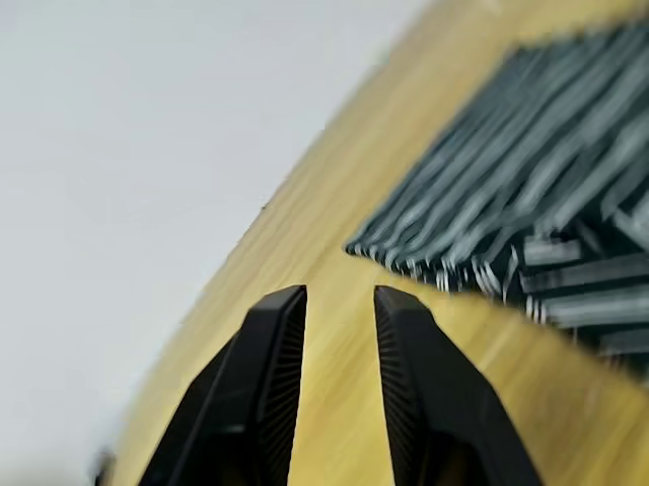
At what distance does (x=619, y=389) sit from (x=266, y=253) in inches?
19.94

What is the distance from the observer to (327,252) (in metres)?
0.374

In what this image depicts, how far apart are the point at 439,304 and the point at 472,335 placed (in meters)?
0.034

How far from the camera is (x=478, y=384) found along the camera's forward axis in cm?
5.9

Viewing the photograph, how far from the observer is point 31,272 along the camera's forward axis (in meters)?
0.617

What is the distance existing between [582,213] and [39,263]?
2.808 feet

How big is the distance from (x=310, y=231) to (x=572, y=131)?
312 mm

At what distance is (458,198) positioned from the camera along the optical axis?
25.2 centimetres

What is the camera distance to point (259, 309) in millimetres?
76

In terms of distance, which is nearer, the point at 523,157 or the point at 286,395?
the point at 286,395

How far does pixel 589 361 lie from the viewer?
0.456 feet

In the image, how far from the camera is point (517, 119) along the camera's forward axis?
258 mm

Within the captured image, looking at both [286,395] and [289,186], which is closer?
[286,395]

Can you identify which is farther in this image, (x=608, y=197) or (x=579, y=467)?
(x=608, y=197)

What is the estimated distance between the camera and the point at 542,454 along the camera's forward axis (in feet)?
0.441

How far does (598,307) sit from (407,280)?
0.125 m

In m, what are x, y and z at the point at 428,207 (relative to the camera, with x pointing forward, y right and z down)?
(0.275, 0.089, -0.050)

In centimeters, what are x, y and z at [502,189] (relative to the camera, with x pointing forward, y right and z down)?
(22.4, 12.6, -5.3)

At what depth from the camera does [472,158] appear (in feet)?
0.894

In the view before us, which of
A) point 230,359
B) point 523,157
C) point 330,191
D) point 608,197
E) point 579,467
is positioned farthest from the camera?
point 330,191

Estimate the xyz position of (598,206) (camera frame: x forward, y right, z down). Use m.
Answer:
(0.168, 0.148, -0.031)

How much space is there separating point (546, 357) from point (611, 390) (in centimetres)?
2.8

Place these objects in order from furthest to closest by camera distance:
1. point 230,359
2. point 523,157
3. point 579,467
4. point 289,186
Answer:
1. point 289,186
2. point 523,157
3. point 579,467
4. point 230,359
